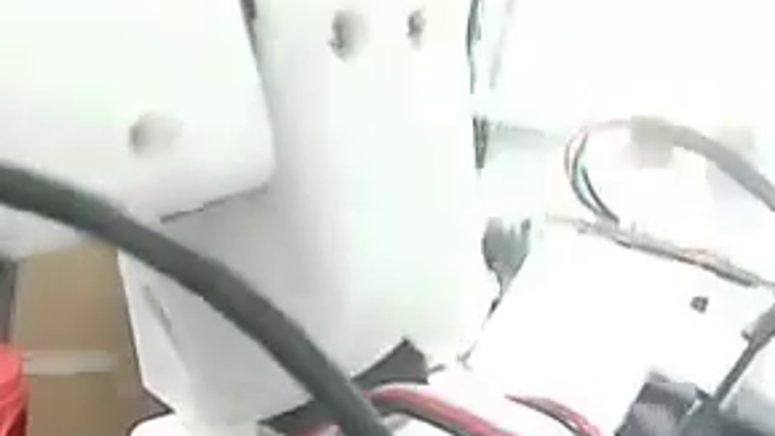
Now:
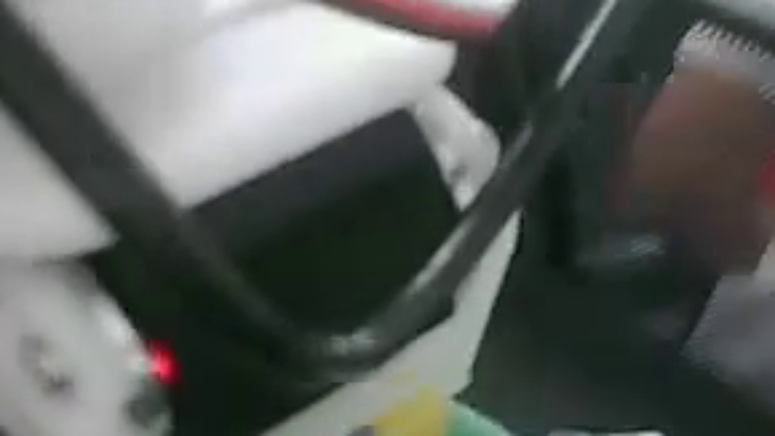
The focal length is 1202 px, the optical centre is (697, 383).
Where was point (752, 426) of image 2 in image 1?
out of view
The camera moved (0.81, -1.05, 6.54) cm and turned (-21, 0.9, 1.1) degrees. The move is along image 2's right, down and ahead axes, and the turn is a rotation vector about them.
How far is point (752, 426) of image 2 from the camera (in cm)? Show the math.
In image 1: out of view, so can't triangulate
Depth ~ 46.6 cm
